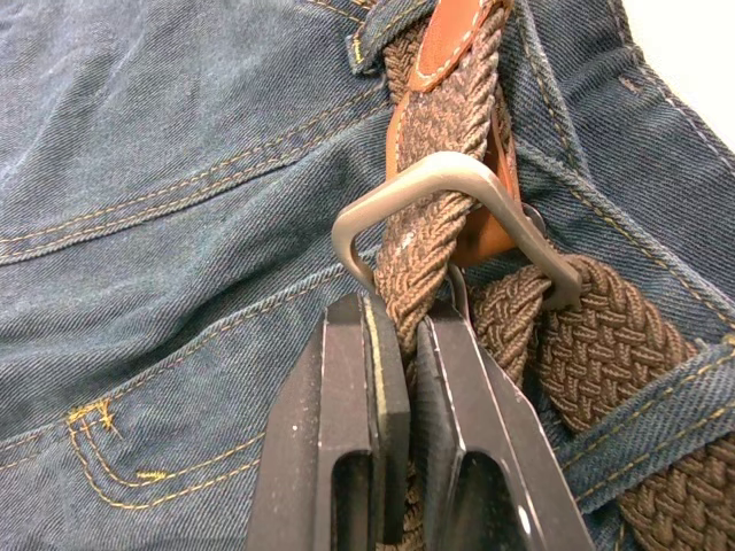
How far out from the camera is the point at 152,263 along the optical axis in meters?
0.144

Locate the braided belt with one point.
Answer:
(432, 241)

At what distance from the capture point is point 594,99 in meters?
0.113

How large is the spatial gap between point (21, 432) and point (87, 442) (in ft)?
0.089

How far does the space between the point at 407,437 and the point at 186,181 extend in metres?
0.121

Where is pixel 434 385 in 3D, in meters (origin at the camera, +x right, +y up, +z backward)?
(0.010, -0.016, -0.067)

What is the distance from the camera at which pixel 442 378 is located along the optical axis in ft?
0.218

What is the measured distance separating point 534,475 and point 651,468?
0.037m

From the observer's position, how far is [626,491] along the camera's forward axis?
3.24 inches

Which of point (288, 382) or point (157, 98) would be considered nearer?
point (288, 382)

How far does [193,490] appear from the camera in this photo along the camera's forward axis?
4.87 inches

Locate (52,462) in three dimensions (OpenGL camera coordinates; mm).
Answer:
(-96, -57, -139)

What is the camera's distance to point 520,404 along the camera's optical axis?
64mm

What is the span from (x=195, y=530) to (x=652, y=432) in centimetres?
11.3

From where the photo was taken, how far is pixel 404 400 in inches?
2.53

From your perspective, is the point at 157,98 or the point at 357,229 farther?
the point at 157,98

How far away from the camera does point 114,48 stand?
178 mm

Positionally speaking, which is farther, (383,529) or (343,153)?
(343,153)

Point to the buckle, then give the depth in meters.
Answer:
(443, 169), 0.074 meters
